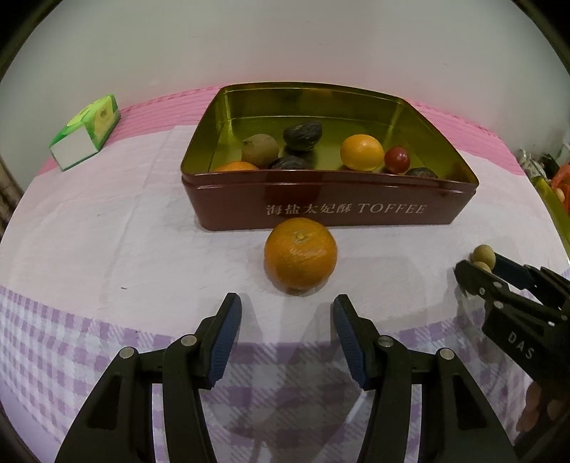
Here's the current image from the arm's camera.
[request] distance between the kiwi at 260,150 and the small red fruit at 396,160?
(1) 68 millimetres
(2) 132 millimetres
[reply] (2)
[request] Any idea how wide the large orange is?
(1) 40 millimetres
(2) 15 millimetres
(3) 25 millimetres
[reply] (1)
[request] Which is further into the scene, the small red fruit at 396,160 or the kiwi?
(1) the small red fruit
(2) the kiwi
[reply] (1)
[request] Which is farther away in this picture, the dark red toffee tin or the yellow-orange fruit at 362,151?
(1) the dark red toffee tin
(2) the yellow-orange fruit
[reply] (2)
